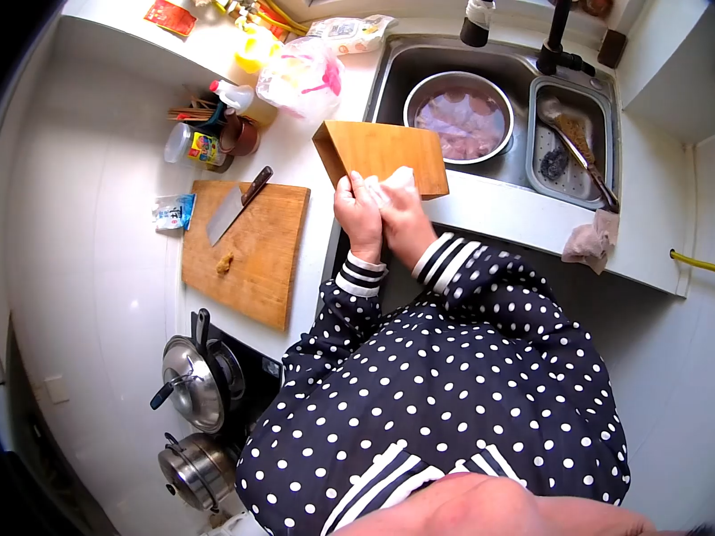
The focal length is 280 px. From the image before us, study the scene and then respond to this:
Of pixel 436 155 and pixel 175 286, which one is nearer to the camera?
pixel 436 155

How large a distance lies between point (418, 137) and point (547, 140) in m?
0.403

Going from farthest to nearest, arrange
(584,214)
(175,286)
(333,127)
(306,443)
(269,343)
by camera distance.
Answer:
(175,286)
(269,343)
(584,214)
(333,127)
(306,443)

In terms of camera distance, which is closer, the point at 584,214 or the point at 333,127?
the point at 333,127

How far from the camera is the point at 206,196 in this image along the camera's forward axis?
760 mm

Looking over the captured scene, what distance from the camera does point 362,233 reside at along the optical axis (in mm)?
352

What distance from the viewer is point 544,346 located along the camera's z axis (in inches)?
10.29

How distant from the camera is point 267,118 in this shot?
65.9cm

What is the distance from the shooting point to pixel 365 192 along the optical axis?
1.185 feet

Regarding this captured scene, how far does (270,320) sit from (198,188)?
0.522 m

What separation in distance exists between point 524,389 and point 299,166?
2.176 ft

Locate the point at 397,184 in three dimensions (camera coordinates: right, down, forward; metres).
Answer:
(0.055, -0.119, 0.374)

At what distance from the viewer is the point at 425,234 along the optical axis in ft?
1.126

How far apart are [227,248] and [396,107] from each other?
59.7 centimetres

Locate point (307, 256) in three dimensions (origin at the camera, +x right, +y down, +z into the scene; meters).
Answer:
(-0.123, -0.029, 0.668)

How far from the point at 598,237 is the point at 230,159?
97.6 cm

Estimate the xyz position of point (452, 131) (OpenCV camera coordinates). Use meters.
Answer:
(0.261, -0.391, 0.673)

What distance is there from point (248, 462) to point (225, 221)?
663mm

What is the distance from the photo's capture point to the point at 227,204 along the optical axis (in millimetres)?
701

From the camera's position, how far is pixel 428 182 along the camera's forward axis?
16.96 inches

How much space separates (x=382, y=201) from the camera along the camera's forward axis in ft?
1.203

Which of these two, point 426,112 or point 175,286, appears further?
point 175,286

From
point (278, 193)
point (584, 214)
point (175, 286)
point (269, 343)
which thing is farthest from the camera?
point (175, 286)
